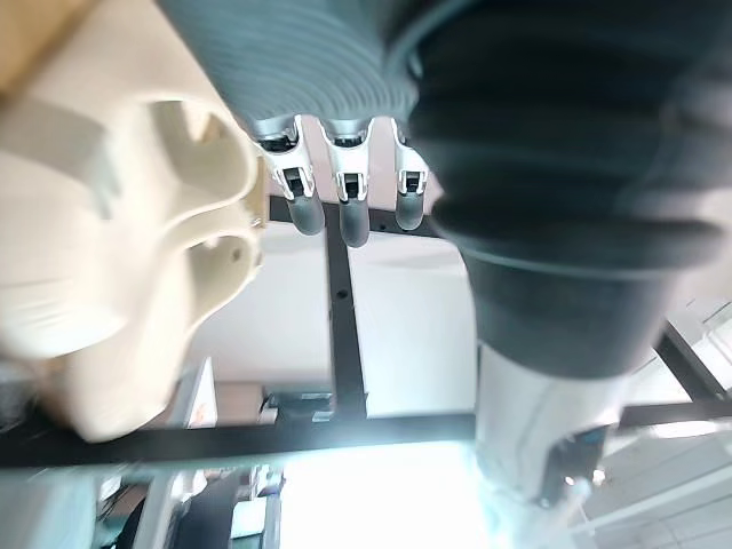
Tell me the distance from the camera to the surface at (x=491, y=320).
a: 68 mm
b: 117 mm
-> a
Work out how far the surface at (x=38, y=148) is from the camera's viewpoint.
a: 464 mm
b: 946 mm
c: 228 mm
d: 112 mm
-> d
How far does the surface at (x=140, y=46) lie from the point of view of this shot?
a: 411 mm
b: 129 mm
c: 230 mm
-> b
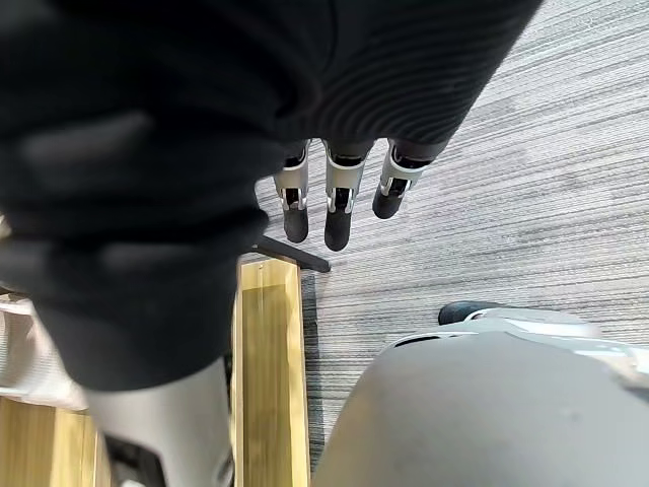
Tell me the distance from the camera to the floor at (x=488, y=152).
a: 76 mm
b: 280 mm
c: 146 mm
d: 537 mm
-> d
Work out how far the surface at (x=465, y=143) is from the camera's viewpoint.
a: 3741 mm
b: 1983 mm
c: 1052 mm
d: 558 mm
-> d
How far does the surface at (x=516, y=239) lie from the point of view of this shot?
a: 228 mm
b: 1072 mm
c: 105 mm
d: 495 mm
-> d
